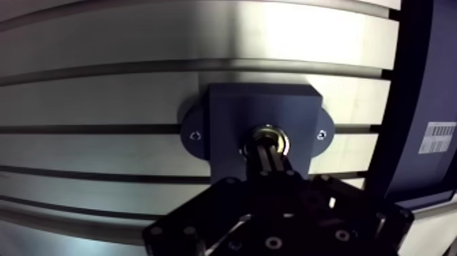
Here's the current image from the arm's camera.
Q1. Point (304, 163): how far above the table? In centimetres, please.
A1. It's 2.6 centimetres up.

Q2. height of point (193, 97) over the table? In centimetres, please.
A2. Its height is 0.0 centimetres.

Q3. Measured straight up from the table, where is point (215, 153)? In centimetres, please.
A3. Its height is 2.5 centimetres.

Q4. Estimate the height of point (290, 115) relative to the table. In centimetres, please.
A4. Its height is 2.5 centimetres.

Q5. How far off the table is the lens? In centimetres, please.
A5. The camera is at 17.7 centimetres.

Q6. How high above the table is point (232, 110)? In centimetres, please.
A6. Its height is 2.5 centimetres.

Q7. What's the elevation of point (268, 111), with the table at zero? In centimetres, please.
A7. Its height is 2.5 centimetres.

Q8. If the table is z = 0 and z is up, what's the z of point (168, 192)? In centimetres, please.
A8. Its height is 0.0 centimetres.

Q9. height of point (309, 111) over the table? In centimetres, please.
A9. Its height is 2.5 centimetres.

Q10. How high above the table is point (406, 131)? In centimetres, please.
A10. Its height is 2.8 centimetres.

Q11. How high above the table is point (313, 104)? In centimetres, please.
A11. It's 2.5 centimetres up.

